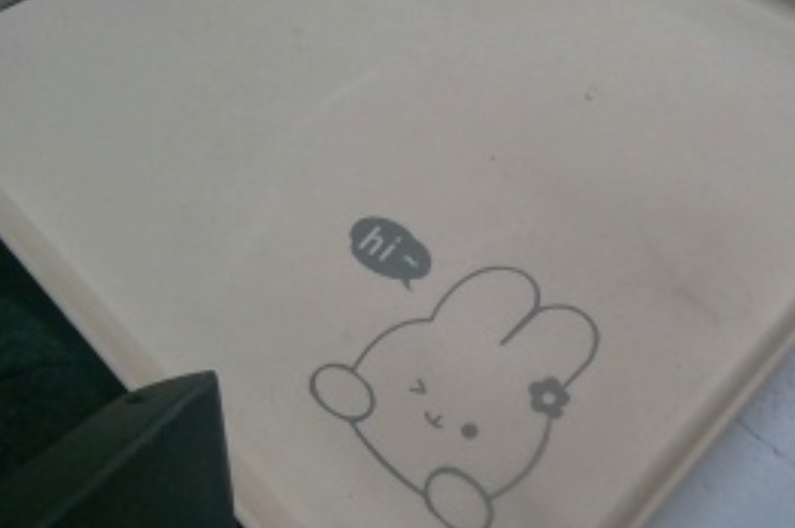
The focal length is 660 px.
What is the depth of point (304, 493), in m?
0.176
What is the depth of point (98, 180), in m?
0.237
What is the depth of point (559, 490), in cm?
17.2
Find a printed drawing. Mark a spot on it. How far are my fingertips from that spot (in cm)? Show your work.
Where the fingertips would meet: at (545, 392), depth ≈ 11.2 cm
Printed drawing: at (453, 392), depth ≈ 18.7 cm
Forward = object depth − fingertip depth = 18.7 − 11.2 = 7.5 cm
Right of the fingertips ≈ -2.0 cm
Down from the fingertips ≈ 0.4 cm
Straight-line distance = √(forward² + right² + down²) = √(7.5² + (-2.0)² + 0.4²) = 7.8 cm
